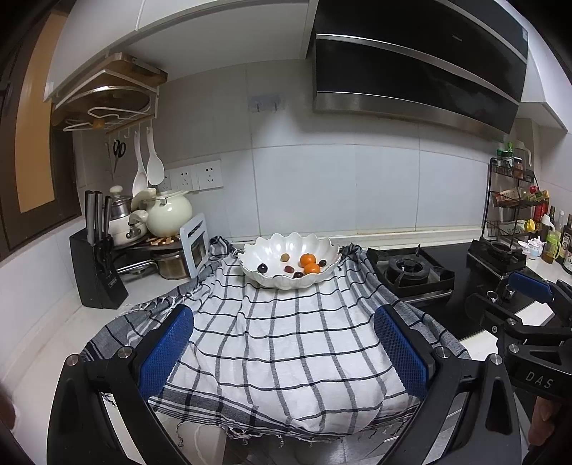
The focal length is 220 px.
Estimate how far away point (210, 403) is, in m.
0.252
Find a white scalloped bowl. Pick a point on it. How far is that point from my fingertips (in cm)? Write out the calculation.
Where the fingertips would meet: at (282, 300), depth ≈ 13.1 cm
White scalloped bowl: at (322, 250), depth ≈ 67.9 cm
Ahead = object depth − fingertip depth = 67.9 − 13.1 = 54.8 cm
Right of the fingertips ≈ 12.1 cm
Down from the fingertips ≈ -1.0 cm
Straight-line distance = √(ahead² + right² + down²) = √(54.8² + 12.1² + (-1.0)²) = 56.1 cm
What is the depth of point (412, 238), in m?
0.745
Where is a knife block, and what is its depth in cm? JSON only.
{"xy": [97, 272], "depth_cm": 42.1}
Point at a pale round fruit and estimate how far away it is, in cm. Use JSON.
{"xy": [285, 257], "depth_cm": 68.0}
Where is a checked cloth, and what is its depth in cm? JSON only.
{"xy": [282, 333], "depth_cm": 41.2}
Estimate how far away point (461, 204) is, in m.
0.703
